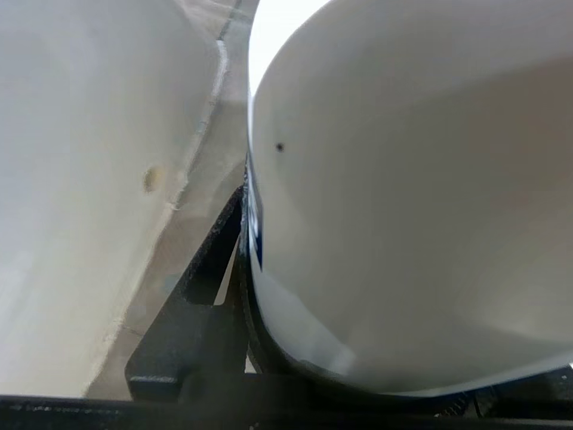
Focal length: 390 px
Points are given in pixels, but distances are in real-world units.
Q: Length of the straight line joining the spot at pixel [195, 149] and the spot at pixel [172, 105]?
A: 4.6 centimeters.
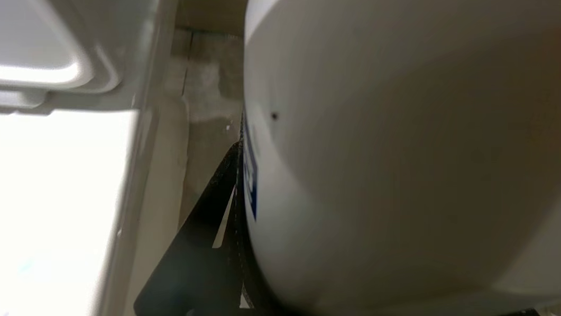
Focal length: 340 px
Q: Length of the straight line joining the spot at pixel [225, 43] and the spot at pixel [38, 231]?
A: 57.5 centimeters.
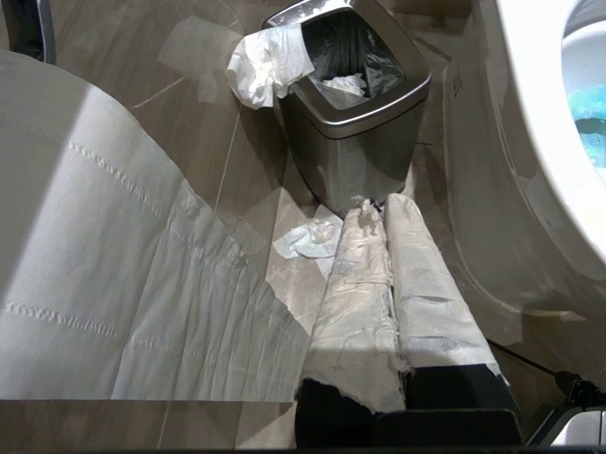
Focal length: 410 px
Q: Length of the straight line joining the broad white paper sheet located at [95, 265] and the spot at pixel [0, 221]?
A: 3.4 centimeters.
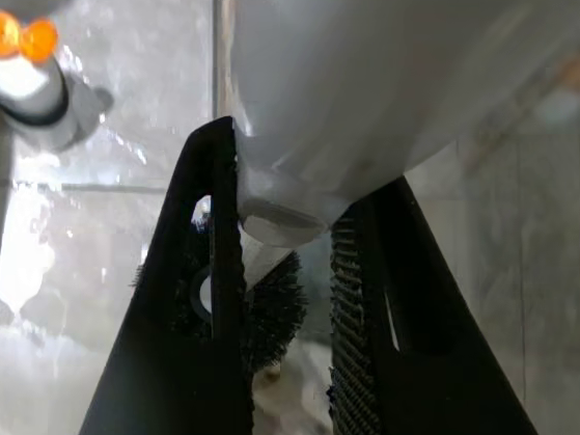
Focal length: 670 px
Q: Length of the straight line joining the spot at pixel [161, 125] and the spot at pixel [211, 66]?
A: 9.0 centimeters.
